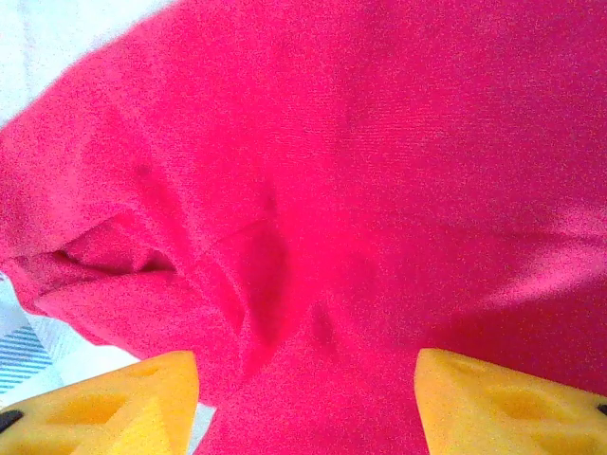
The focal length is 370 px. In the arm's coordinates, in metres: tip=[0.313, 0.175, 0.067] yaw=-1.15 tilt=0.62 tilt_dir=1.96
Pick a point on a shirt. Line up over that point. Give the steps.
Shirt: pixel (360, 171)
Where the gripper would land: (389, 277)
Gap right in the picture ≈ -0.014 m
Gap up in the picture ≈ 0.036 m
Picture right, in the arm's axes = (cos(yaw), sin(yaw)) = (cos(-1.15), sin(-1.15)) = (0.408, -0.913)
Picture up, in the arm's axes = (-sin(yaw), cos(yaw)) = (0.913, 0.408)
Move = gap right · picture right + gap up · picture up = -0.014 · (0.408, -0.913) + 0.036 · (0.913, 0.408) = (0.027, 0.027) m
Target = tip + move = (0.313, 0.175) + (0.027, 0.027) = (0.340, 0.202) m
Distance to move = √(0.027² + 0.027²) = 0.038 m
Lined up already (within 0.02 m)? 0.038 ≥ 0.02, so no
